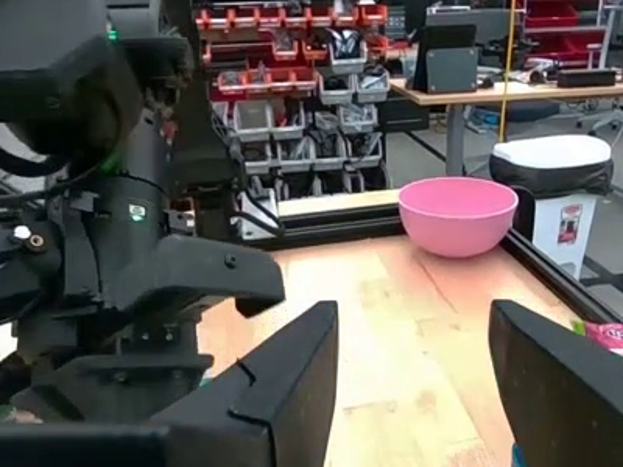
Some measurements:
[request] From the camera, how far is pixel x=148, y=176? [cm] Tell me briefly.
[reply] Along the camera's viewing axis, pixel x=148, y=176 is 25.5 centimeters out.
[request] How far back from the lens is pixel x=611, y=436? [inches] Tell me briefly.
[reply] From the lens, pixel x=611, y=436 is about 2.3 inches away.
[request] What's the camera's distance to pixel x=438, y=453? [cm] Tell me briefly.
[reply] The z-distance from the camera to pixel x=438, y=453 is 35.2 centimeters.
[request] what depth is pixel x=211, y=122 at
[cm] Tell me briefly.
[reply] Measured from the camera, pixel x=211, y=122 is 60.0 centimeters away.
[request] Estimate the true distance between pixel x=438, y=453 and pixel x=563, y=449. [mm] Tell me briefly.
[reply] Pixel x=563, y=449 lies at a distance from pixel x=438, y=453 of about 312 millimeters.
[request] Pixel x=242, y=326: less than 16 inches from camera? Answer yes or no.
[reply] No
